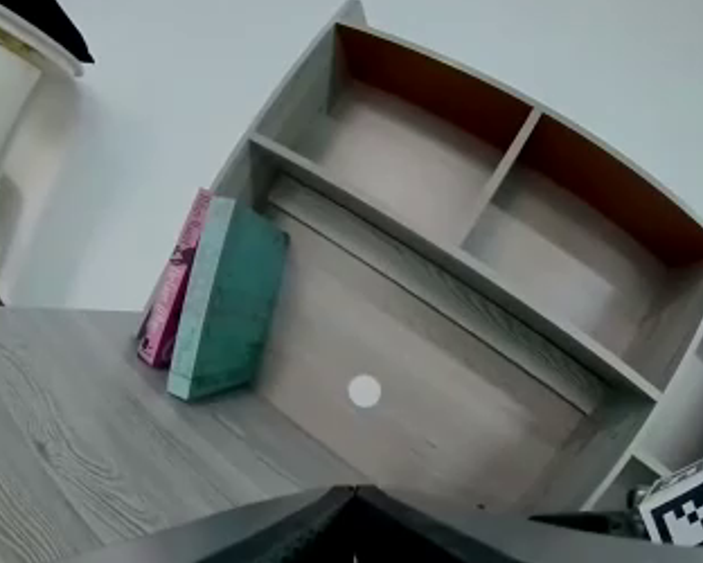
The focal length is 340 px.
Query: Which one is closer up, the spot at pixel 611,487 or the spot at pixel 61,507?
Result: The spot at pixel 61,507
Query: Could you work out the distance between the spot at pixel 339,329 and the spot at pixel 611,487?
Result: 50.3 centimetres
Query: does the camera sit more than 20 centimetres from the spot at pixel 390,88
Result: Yes
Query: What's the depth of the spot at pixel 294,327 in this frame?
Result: 53.3 centimetres
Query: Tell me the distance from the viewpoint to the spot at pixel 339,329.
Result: 51.8 centimetres
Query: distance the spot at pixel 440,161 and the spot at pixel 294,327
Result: 34.8 centimetres
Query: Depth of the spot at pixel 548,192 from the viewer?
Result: 47.4 centimetres
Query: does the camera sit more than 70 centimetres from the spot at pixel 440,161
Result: No
